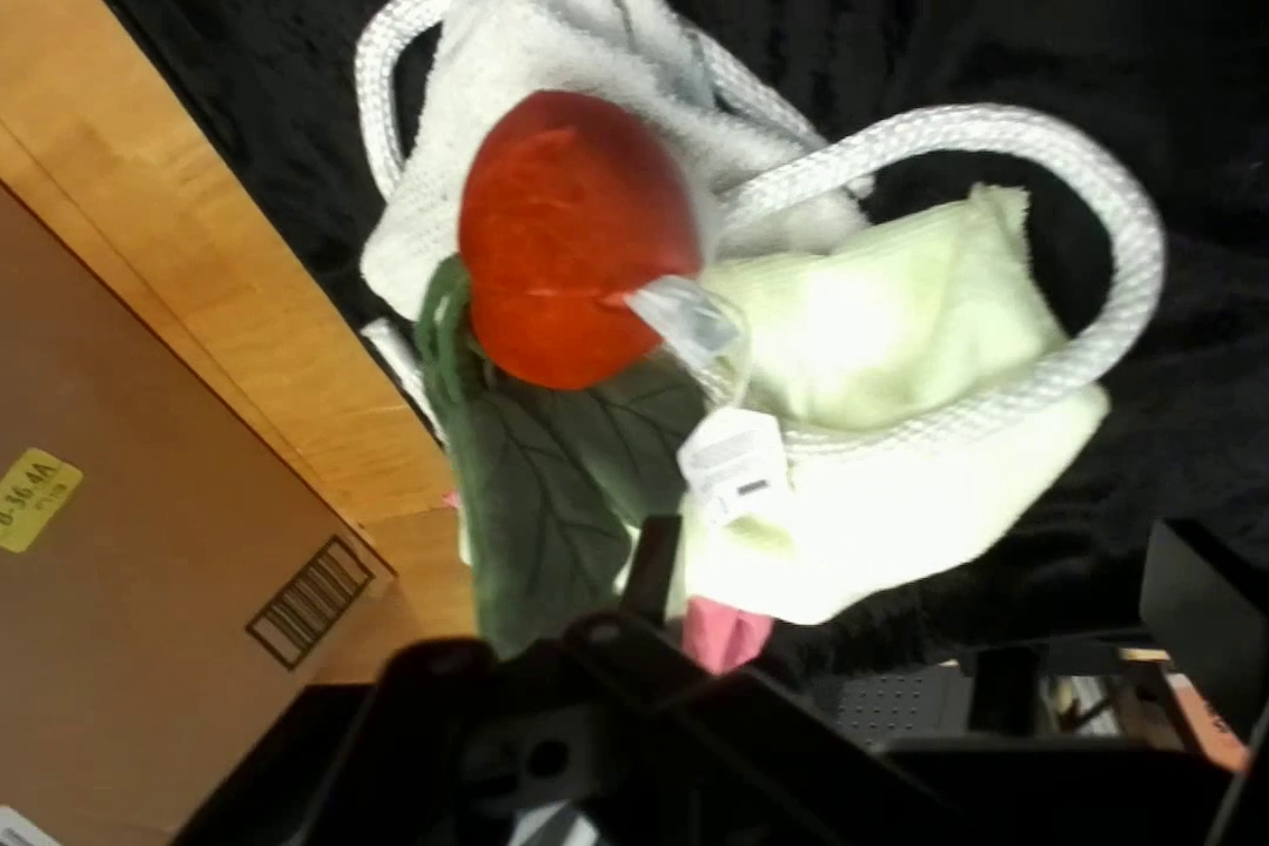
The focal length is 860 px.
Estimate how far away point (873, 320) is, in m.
0.28
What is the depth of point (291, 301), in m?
0.43
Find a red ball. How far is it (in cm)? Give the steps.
Pixel: (570, 236)
Opposite edges: (554, 92), (600, 381)
Apparent span = √((600 − 554)² + (381 − 92)²) = 293 px
Real span ≈ 7.7 cm
Distance = focal length × real span / apparent span = 860 × 7.7 / 293 = 22.6 cm
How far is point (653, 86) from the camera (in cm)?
26.1
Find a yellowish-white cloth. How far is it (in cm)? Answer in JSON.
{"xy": [870, 307], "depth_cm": 28.2}
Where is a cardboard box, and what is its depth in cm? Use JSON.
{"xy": [142, 530], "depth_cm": 45.0}
